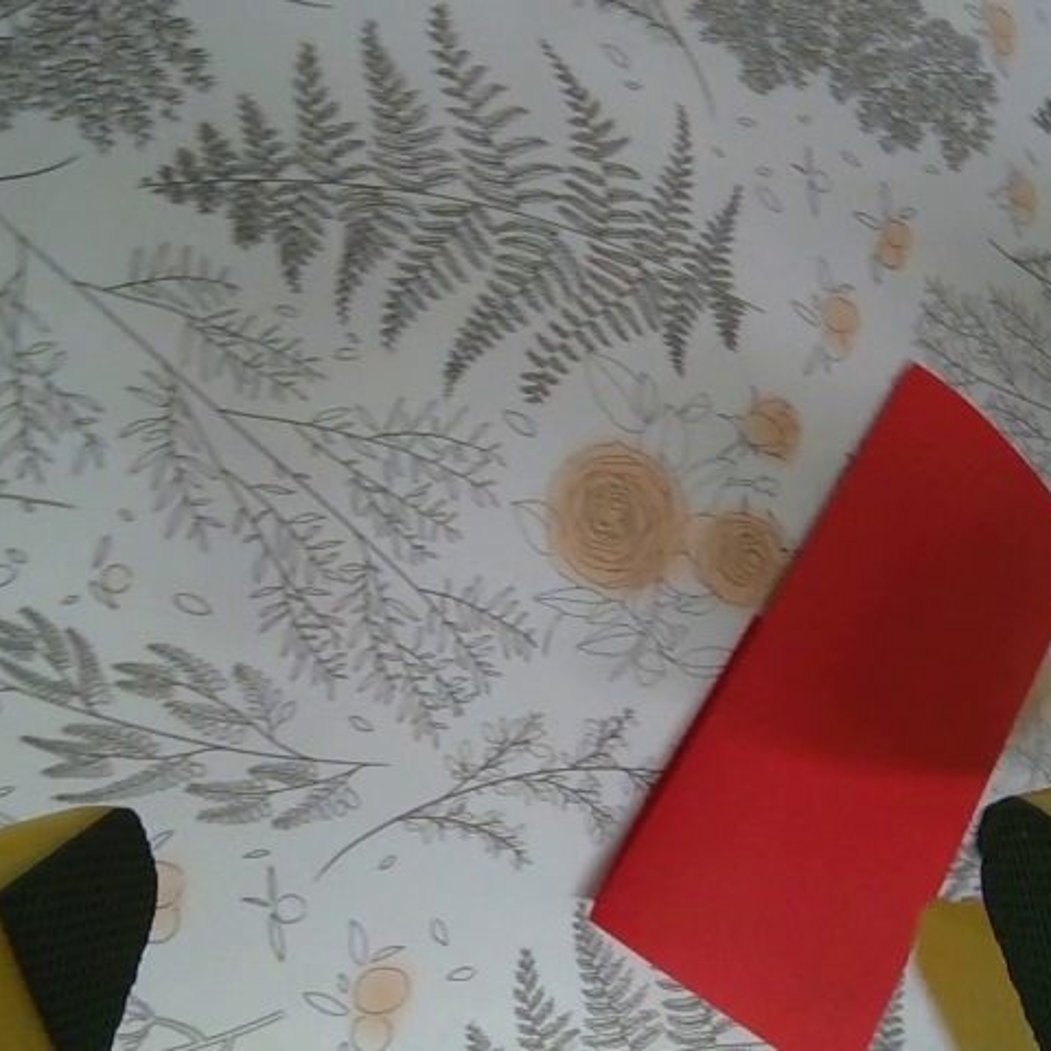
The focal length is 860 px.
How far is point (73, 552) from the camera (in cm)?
18.3
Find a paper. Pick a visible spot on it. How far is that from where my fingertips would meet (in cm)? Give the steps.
Where the fingertips would meet: pixel (564, 839), depth ≈ 9.4 cm
Paper: pixel (870, 723), depth ≈ 25.4 cm
Ahead = object depth - fingertip depth = 25.4 - 9.4 = 16.0 cm
Right of the fingertips ≈ 9.4 cm
Down from the fingertips ≈ 2.4 cm
Straight-line distance = √(ahead² + right² + down²) = √(16.0² + 9.4² + 2.4²) = 18.7 cm
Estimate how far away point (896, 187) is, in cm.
27.2
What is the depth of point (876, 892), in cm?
25.2
